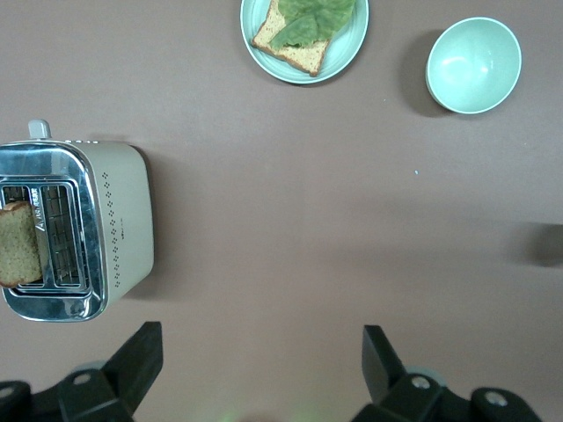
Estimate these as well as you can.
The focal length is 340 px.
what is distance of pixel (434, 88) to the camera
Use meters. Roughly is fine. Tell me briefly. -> In this image, the depth of pixel (434, 88) is roughly 0.53m.
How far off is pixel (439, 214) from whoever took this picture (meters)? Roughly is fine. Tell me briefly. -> From the lens, pixel (439, 214) is about 0.59m away.
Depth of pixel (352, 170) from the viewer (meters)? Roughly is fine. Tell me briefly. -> Measured from the camera, pixel (352, 170) is 0.59m away.
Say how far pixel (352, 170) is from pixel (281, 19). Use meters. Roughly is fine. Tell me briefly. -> A straight line from pixel (352, 170) to pixel (281, 19) would be 0.26m long.
